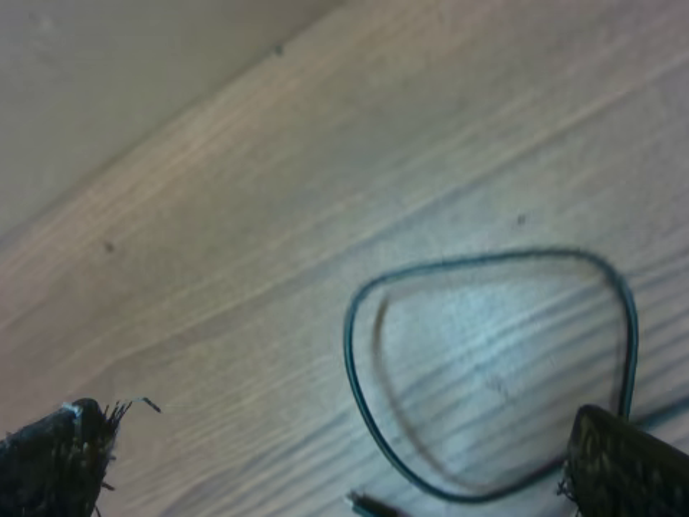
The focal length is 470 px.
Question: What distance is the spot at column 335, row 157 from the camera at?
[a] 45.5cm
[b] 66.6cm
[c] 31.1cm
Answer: [c]

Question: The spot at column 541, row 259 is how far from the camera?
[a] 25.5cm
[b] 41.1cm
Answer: [a]

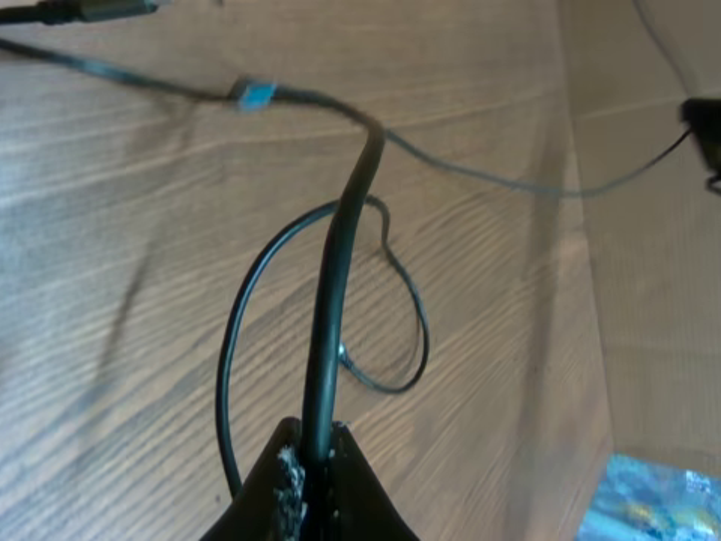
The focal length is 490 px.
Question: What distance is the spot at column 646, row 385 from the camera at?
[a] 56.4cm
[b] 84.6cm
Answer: [b]

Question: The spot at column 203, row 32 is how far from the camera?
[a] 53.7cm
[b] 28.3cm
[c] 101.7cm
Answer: [b]

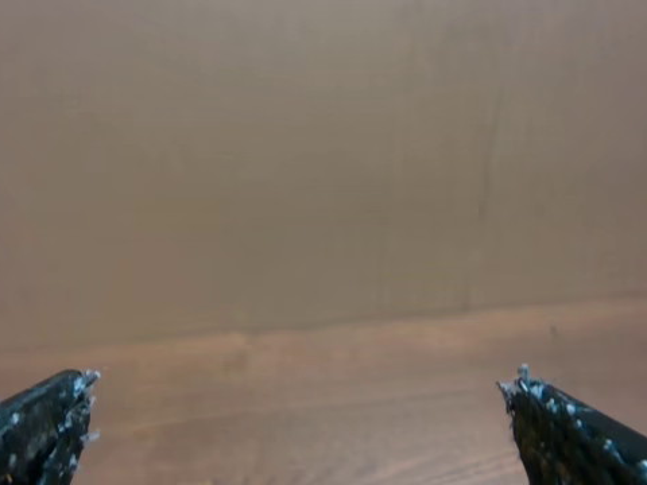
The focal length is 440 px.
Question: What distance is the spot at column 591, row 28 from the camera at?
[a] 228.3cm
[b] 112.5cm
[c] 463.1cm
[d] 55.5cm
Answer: [d]

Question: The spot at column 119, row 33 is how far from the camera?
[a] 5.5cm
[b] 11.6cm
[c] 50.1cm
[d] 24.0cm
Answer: [c]

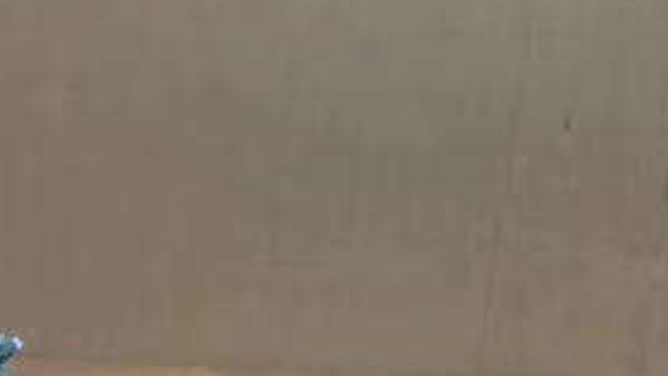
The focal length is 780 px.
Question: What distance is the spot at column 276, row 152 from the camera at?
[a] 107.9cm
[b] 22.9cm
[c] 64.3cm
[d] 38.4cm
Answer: [c]

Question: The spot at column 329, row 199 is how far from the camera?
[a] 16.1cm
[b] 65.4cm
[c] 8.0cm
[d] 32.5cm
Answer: [b]

